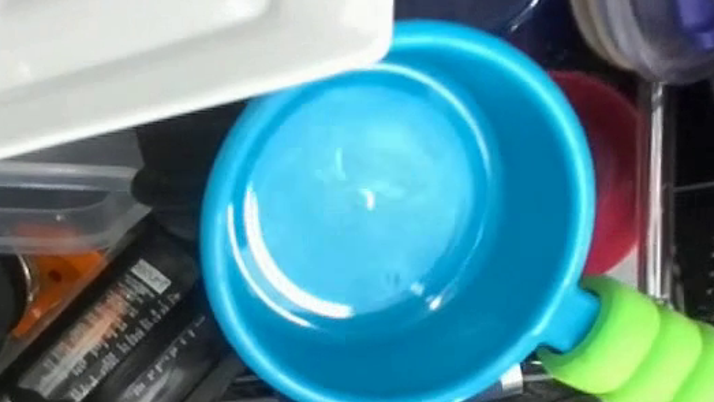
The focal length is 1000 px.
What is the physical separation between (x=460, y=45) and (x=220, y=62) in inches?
2.61

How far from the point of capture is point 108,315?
463 mm

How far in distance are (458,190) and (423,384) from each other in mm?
64

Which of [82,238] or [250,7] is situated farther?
[82,238]

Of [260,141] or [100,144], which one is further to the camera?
[100,144]

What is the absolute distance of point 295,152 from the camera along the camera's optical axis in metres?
0.318

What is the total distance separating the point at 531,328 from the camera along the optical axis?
320 mm

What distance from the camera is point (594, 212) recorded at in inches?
13.96

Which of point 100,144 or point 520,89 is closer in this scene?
point 520,89

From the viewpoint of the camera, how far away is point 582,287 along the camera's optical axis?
0.338 meters

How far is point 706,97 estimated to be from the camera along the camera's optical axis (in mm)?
334

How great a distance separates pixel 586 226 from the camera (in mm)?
321

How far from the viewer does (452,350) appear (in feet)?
1.087

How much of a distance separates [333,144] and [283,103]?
0.031m

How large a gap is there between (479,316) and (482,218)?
0.033m

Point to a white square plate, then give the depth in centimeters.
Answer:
[142,10], 30.7 centimeters

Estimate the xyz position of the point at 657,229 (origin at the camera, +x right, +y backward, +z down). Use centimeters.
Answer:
(9.5, -35.0, 1.0)

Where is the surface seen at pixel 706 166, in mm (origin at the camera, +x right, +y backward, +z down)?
(109, -351, -10)
